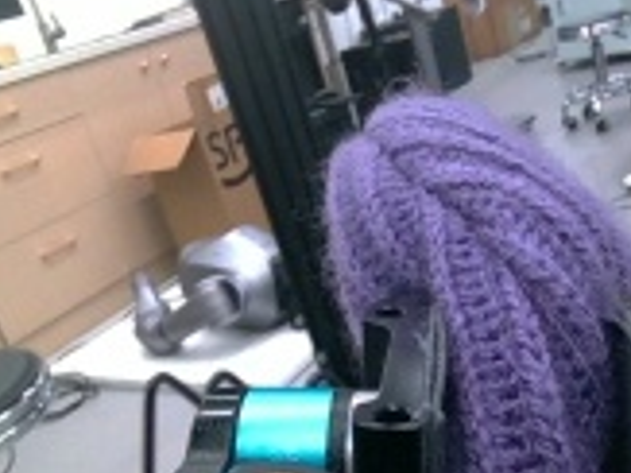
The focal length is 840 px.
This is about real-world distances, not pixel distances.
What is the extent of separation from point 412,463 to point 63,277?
2931 millimetres

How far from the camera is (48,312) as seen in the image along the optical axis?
2.83m

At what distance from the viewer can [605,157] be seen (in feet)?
10.11

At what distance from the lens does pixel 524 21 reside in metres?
4.64

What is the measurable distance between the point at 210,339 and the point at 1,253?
737 millimetres

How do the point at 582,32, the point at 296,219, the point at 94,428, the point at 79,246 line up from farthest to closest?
the point at 582,32 → the point at 79,246 → the point at 94,428 → the point at 296,219

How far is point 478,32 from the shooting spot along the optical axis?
14.527ft

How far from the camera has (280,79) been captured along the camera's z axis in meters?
1.23

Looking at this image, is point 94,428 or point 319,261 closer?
point 319,261

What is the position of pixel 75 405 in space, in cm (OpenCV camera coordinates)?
(-65.0, 46.9, 239.9)

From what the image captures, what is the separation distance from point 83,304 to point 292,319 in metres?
0.89

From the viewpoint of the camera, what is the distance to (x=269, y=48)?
1211mm

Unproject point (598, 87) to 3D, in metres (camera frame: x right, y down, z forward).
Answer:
(1.249, -0.660, 3.647)

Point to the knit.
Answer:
(474, 211)

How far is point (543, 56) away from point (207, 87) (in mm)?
2375

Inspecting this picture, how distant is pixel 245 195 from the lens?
289.7cm

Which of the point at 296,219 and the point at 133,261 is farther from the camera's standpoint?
the point at 133,261

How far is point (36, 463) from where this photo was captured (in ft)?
7.05
